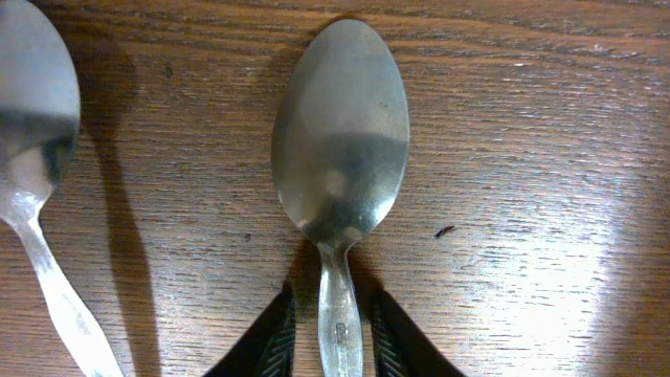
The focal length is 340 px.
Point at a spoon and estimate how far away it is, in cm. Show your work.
Location: (340, 136)
Edges: (274, 184), (390, 208)
Span in the image = √((390 − 274)² + (208 − 184)²) = 118 px
Physical span ≈ 2.7 cm
Depth = focal length × physical span / span in the image = 340 × 2.7 / 118 = 7.8 cm
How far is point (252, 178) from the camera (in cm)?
8.3
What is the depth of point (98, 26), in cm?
7.0
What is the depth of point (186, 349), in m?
0.104
